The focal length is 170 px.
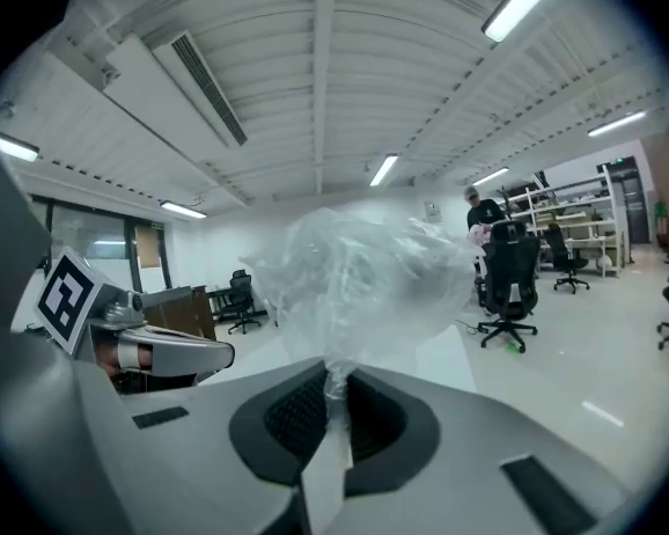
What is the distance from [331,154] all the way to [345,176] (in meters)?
0.97

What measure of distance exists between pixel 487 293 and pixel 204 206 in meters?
5.21

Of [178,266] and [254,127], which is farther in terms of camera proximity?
[178,266]

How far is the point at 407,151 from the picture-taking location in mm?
2657

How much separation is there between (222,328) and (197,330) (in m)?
2.67

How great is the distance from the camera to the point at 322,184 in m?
3.88

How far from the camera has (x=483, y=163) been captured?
2946 millimetres

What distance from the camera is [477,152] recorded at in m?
2.41

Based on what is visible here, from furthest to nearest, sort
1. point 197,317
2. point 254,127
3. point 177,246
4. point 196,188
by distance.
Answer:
point 177,246, point 196,188, point 254,127, point 197,317

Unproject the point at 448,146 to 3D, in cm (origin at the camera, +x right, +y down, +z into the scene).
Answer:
(212.4, -229.5, 254.7)

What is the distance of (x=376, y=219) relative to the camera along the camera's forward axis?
13.339 ft

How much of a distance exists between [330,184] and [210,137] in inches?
116.06

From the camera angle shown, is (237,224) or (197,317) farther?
(237,224)

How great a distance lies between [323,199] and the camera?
402.9cm

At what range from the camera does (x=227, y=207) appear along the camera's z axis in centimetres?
387.1

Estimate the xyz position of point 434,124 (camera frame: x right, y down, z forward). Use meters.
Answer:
(1.406, -2.049, 1.869)

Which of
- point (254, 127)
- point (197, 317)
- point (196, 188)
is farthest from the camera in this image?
point (196, 188)

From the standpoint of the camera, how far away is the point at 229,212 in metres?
3.91

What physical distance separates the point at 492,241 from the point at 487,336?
876 millimetres

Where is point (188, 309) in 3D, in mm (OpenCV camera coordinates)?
(-1173, 330, 1141)

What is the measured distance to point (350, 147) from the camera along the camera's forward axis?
100.70 inches

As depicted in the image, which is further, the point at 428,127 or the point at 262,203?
the point at 262,203

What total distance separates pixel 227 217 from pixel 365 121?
371.4cm
